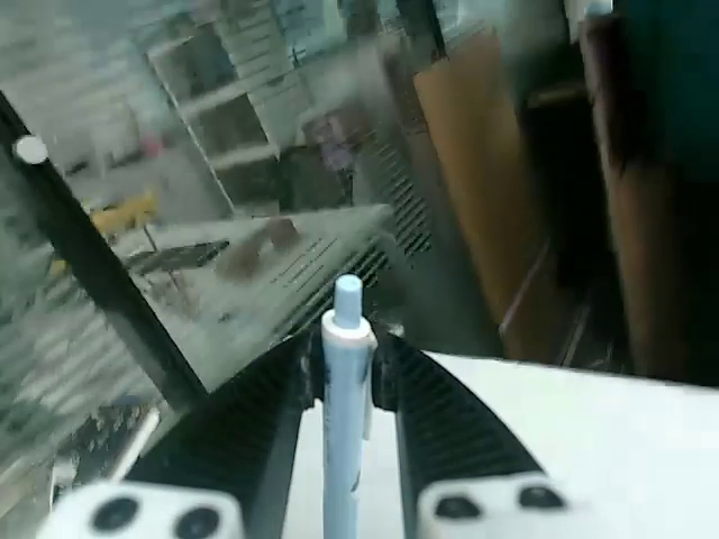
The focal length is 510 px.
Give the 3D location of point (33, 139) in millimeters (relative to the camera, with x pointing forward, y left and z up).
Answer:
(655, 438, 168)

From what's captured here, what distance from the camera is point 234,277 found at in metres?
0.889

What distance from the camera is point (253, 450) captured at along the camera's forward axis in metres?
0.092

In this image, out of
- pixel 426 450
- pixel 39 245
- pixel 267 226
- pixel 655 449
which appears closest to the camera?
pixel 426 450

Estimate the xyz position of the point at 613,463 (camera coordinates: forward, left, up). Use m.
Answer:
(0.460, -0.219, -0.175)

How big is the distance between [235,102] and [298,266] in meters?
0.319

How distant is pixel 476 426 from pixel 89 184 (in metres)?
0.756

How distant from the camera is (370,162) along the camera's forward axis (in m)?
1.136

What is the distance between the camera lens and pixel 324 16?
1013mm

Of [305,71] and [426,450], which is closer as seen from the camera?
[426,450]

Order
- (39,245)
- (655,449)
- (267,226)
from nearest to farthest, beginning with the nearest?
(655,449) < (39,245) < (267,226)

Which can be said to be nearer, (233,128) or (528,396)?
(528,396)

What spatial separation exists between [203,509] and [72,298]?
0.747 meters

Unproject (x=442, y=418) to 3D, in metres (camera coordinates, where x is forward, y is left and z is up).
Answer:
(0.101, -0.014, -0.030)

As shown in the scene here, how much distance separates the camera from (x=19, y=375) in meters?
0.677

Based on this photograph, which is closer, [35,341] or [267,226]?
[35,341]

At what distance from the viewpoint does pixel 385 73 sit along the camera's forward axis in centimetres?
115.6

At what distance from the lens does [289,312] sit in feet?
3.214

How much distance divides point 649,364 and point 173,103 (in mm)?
1264

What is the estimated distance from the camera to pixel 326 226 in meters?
1.047

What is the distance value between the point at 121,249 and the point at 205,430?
0.736 m

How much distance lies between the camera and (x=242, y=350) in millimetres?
901

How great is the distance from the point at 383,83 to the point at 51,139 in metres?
0.704
